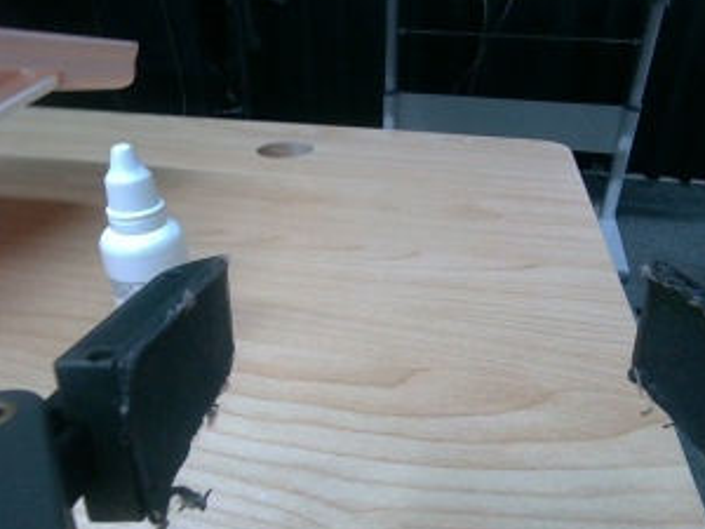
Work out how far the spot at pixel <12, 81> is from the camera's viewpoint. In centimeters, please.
around 33.9 centimeters
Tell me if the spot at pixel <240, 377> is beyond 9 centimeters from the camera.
yes
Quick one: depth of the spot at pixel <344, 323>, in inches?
around 9.2 inches
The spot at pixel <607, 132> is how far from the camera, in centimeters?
around 153.0 centimeters
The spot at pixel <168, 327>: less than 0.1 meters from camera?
yes
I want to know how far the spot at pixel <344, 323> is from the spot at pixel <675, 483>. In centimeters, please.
around 13.8 centimeters
